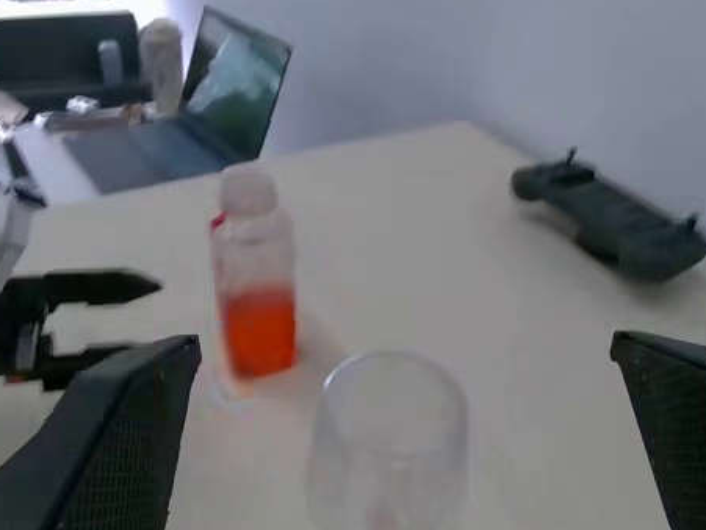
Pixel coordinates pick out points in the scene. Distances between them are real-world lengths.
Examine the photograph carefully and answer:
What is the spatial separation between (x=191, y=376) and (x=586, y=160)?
0.750 m

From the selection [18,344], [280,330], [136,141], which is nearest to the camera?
[18,344]

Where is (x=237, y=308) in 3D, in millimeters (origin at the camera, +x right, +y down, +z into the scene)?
(-82, 31, 434)

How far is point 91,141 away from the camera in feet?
3.711

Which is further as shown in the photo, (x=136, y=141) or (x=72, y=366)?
(x=136, y=141)

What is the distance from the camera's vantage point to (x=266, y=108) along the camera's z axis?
1037 mm

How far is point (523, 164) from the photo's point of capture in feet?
2.661

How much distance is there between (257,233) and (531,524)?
0.839 ft

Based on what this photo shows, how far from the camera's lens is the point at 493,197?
29.03 inches

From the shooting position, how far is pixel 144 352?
3.55 inches

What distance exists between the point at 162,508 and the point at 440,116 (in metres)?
0.951

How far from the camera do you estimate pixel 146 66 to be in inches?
47.60

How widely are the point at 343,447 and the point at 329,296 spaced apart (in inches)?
13.62

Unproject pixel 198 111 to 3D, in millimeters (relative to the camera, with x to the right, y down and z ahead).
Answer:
(-297, -294, 1194)

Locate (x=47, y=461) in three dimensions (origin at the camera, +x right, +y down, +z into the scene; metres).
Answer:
(-0.032, 0.021, 0.063)

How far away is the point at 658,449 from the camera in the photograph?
0.090 metres

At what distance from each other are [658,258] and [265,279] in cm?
35.1

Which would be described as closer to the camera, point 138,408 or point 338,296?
point 138,408

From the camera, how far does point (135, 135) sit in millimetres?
1155

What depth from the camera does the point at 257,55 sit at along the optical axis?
1053mm

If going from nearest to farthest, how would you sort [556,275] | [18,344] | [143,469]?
1. [143,469]
2. [18,344]
3. [556,275]

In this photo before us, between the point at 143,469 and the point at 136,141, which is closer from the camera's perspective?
the point at 143,469
